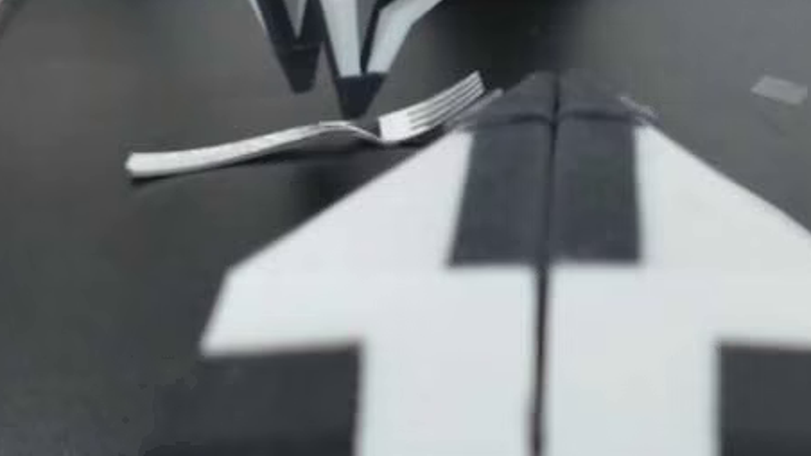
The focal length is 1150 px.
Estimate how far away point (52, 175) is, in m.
0.604
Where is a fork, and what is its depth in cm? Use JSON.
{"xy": [408, 124], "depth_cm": 63.0}
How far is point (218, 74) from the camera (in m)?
0.687
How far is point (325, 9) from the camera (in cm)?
56.9
